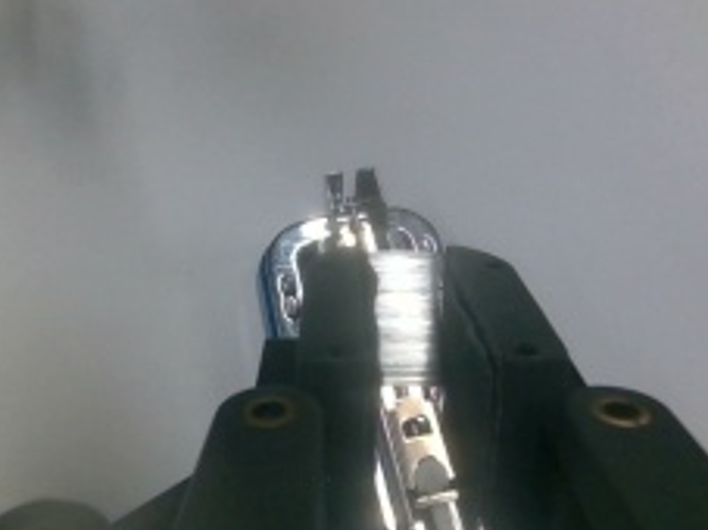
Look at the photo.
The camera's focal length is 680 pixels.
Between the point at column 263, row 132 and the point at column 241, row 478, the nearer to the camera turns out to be the point at column 241, row 478.
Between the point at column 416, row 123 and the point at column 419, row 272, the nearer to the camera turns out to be the point at column 419, row 272.
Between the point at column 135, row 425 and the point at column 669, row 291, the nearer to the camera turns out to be the point at column 135, row 425.
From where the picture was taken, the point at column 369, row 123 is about 10.1 in away.
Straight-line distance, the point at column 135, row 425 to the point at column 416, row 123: 5.8 in.
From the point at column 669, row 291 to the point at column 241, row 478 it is 7.6 in.
